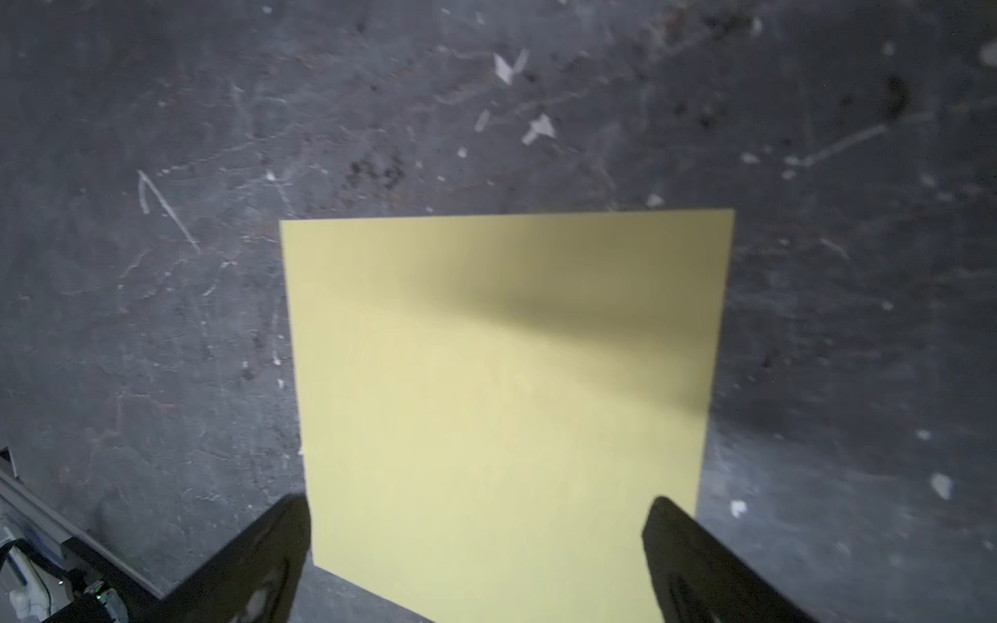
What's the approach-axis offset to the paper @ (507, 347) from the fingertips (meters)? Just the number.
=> 0.061
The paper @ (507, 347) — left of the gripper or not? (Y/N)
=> N.
